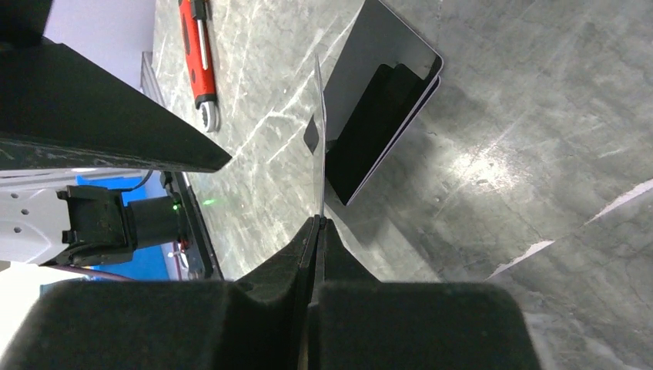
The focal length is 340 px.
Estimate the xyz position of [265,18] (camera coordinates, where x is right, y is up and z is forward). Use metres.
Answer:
(-0.046, 0.114, 0.229)

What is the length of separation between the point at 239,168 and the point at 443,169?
0.680ft

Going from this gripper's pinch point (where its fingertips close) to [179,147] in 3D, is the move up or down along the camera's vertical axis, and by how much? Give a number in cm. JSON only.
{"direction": "up", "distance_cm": 3.2}

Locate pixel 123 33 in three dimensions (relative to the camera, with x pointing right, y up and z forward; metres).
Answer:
(-0.324, 0.232, 0.513)

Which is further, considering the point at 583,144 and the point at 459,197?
the point at 459,197

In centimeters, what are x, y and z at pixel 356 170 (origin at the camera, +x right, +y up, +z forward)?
(1.2, 0.6, 17.1)

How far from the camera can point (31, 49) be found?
110 millimetres

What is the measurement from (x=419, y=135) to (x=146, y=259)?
63.8 centimetres

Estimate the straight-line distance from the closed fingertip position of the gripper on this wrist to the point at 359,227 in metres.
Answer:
0.036

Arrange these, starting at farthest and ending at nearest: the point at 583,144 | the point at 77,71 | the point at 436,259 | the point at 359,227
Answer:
the point at 359,227, the point at 436,259, the point at 77,71, the point at 583,144

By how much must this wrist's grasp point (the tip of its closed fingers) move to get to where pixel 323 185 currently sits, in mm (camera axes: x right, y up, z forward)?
(0, 18, 41)

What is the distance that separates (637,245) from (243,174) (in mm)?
260

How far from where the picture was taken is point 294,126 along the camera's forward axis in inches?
8.52

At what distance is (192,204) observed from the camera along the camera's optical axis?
43.0 cm

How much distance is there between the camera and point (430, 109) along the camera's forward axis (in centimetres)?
13.5

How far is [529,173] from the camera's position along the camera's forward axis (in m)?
0.108

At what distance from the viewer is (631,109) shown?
3.41 inches

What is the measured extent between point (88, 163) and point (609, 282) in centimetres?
16.0

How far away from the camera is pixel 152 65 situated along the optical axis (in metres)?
0.528

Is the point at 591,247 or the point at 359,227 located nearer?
the point at 591,247

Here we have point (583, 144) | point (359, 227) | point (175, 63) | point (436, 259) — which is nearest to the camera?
point (583, 144)

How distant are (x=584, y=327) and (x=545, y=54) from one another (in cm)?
8.4

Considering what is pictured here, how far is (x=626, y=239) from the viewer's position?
0.297 feet

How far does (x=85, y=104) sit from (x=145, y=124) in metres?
0.018

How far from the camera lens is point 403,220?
0.153 m

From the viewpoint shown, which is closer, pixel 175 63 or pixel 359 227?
pixel 359 227

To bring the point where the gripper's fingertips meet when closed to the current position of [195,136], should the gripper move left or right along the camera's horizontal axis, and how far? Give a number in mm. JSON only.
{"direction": "left", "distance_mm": 48}
